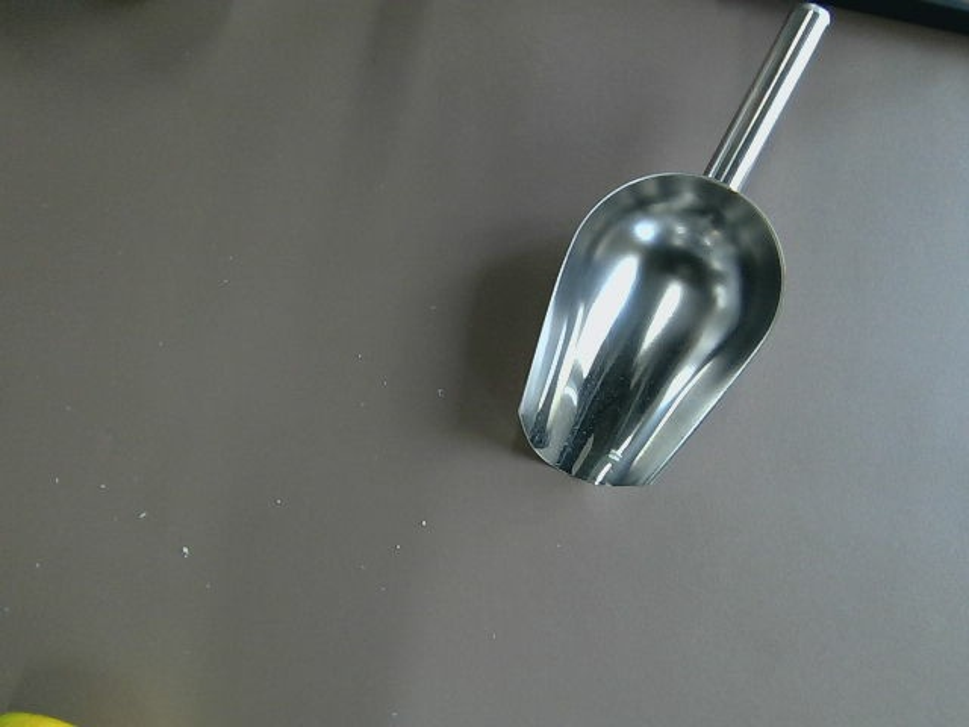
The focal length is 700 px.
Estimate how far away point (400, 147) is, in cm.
36.1
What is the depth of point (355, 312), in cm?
34.8
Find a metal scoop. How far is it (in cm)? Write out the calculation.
Location: (668, 288)
Edges: (599, 203), (781, 274)
Apparent size = √((781 - 599)² + (274 - 203)²) = 195 px
Real size ≈ 8.6 cm
Distance from the camera = focal length × real size / apparent size = 700 × 8.6 / 195 = 30.9 cm
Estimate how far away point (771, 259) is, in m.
0.308
